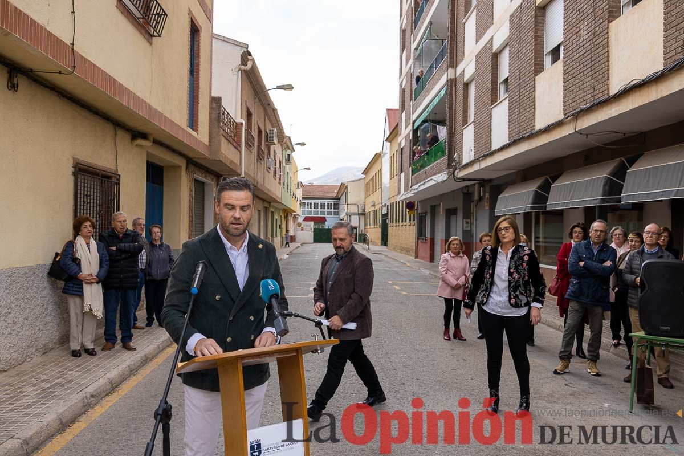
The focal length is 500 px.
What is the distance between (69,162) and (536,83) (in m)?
9.70

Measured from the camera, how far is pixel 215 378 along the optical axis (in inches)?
98.1

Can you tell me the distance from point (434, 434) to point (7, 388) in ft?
13.9

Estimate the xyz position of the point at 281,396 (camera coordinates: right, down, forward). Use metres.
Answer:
(-0.32, 0.88, 2.64)

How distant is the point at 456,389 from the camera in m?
5.49

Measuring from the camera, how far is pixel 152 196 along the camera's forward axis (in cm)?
1181

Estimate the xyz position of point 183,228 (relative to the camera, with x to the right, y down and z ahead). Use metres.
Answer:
(-3.96, 0.01, 12.61)

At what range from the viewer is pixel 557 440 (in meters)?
4.17

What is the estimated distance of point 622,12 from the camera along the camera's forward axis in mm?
8602

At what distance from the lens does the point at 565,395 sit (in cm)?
538

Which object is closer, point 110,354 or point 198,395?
point 198,395

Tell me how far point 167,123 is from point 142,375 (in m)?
5.29

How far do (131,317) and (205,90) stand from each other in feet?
24.1

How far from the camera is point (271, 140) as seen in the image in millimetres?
24125

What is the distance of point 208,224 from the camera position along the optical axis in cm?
1620

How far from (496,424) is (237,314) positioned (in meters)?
3.02

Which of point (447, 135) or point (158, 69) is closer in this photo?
point (158, 69)

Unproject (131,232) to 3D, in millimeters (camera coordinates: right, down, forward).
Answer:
(-2999, 61, 7195)

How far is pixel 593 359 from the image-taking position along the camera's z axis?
621 cm

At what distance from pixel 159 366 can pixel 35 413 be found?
2072 mm

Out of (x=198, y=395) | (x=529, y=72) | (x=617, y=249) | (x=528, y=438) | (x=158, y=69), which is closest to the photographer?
(x=198, y=395)

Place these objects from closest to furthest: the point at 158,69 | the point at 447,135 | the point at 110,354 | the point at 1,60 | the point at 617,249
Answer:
the point at 1,60, the point at 110,354, the point at 617,249, the point at 158,69, the point at 447,135

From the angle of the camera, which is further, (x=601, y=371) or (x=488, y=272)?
(x=601, y=371)
